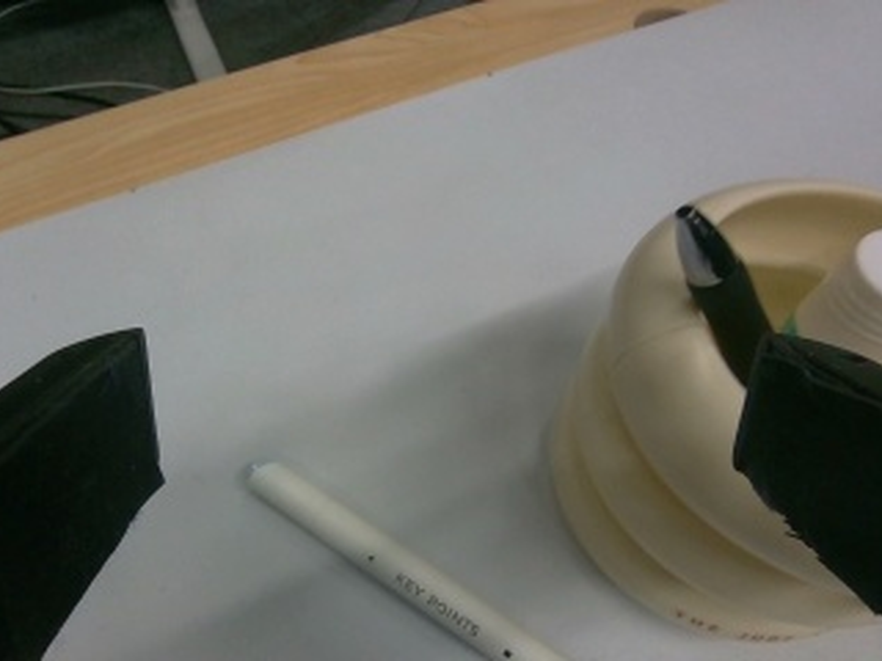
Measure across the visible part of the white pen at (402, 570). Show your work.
Actual span ≈ 1.3 cm
Edge pixels: (388, 591), (413, 555)
Span in pixels = √((413 - 388)² + (591 - 555)²) = 44 px
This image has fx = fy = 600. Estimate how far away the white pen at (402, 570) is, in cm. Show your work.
Depth = focal length × actual span / span in pixels = 600 × 1.3 / 44 = 17.7 cm
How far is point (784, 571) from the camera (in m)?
0.127
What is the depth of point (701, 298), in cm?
12.1
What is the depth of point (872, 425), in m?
0.066
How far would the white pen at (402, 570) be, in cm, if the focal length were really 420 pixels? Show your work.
Depth = focal length × actual span / span in pixels = 420 × 1.3 / 44 = 12.4 cm
